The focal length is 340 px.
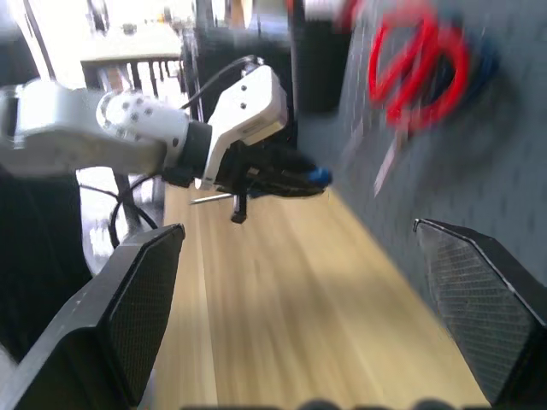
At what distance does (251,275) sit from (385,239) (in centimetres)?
17.1

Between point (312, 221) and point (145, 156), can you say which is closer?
point (145, 156)

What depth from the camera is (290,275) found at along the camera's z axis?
1.301ft

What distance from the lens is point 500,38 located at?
0.751 ft

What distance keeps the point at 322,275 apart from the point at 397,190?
0.425ft

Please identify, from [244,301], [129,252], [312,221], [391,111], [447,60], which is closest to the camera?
[129,252]

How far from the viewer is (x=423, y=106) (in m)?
0.287

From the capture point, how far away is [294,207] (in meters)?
0.522

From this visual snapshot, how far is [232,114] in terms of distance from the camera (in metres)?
0.251

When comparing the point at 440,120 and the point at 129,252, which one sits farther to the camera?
the point at 440,120

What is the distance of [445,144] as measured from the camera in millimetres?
296

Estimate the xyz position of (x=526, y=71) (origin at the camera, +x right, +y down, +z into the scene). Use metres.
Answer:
(0.166, -0.086, 0.215)

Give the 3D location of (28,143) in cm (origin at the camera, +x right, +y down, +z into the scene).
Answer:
(-16.6, -4.3, 23.2)

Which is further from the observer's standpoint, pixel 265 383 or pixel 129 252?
pixel 265 383

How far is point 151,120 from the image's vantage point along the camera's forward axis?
25.4 centimetres

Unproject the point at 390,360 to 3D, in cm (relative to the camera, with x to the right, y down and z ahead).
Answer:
(10.8, 13.8, 29.8)

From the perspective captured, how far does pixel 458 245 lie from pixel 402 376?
0.252 m

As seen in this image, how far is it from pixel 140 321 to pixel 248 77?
0.728 feet

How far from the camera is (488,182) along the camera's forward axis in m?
0.257

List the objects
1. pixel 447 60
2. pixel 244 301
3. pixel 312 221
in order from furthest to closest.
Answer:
pixel 312 221
pixel 244 301
pixel 447 60

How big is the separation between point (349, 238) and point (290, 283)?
4.49 inches

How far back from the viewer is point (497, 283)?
0.069m
